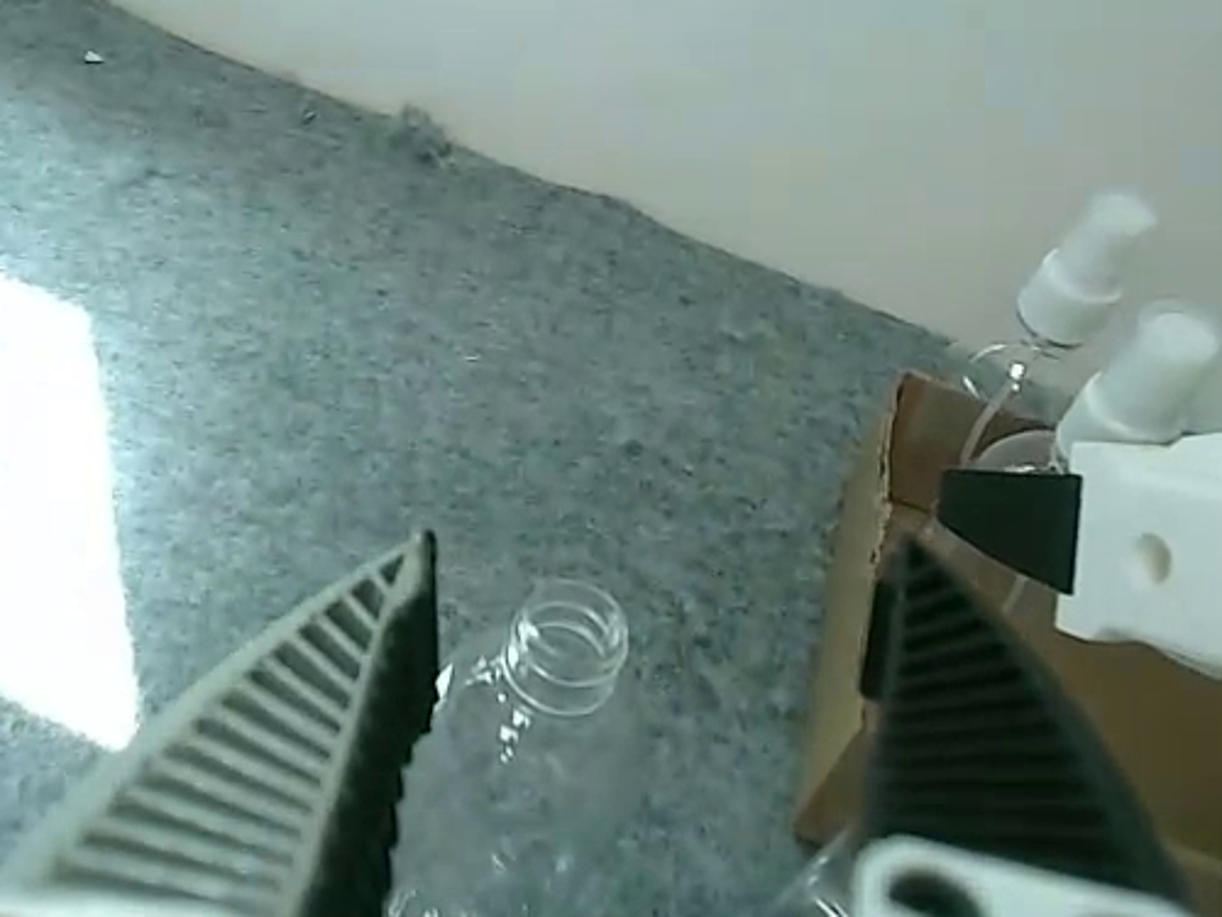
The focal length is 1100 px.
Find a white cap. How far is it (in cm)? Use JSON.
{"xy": [1074, 289], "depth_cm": 30.0}
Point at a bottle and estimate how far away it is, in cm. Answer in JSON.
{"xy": [541, 688], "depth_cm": 19.6}
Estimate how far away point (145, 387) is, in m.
0.365
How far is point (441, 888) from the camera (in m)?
0.262
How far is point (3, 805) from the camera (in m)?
0.254
